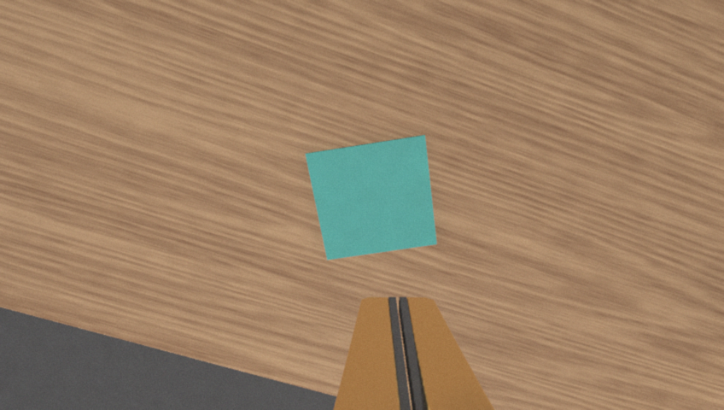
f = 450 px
Q1. Check which of the tile at (x=373, y=196) and the surface at (x=586, y=348) is farther from the camera.
A1. the surface at (x=586, y=348)

Q2. How far from the camera would you say the surface at (x=637, y=156) is?
A2. 15.9 inches

Q3. I want to know how far the surface at (x=200, y=254) is from the camera.
A3. 17.1 inches

Q4. Between the surface at (x=292, y=308) and the tile at (x=373, y=196), how far is it?
A4. 5.7 inches

